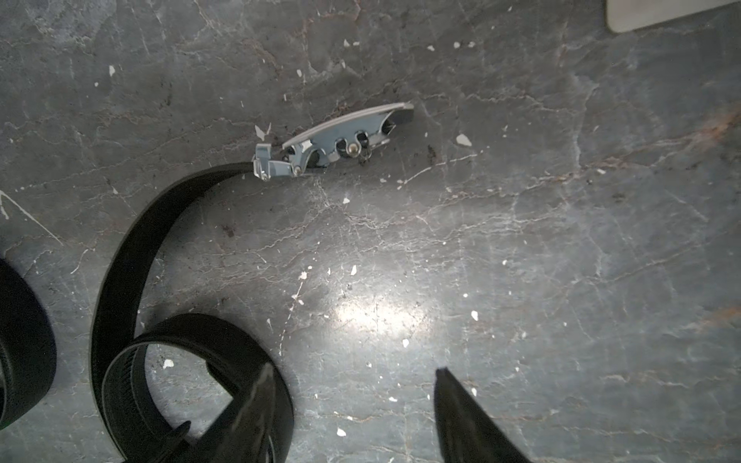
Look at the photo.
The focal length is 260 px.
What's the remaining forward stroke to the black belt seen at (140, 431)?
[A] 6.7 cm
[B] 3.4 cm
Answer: A
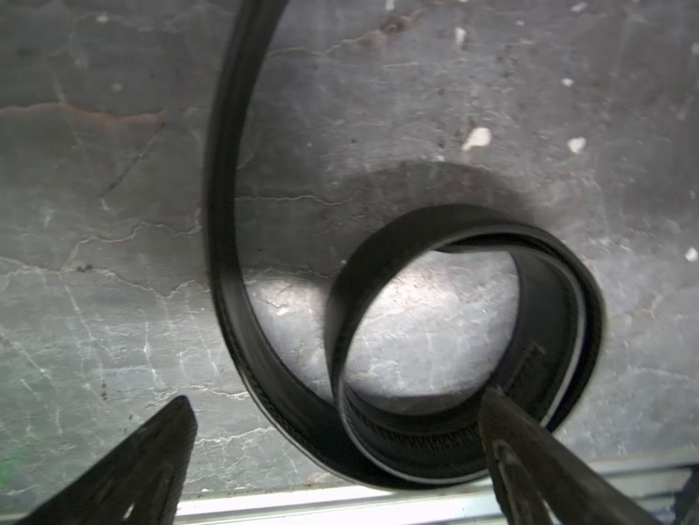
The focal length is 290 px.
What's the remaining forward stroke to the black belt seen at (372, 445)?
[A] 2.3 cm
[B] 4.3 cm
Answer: A
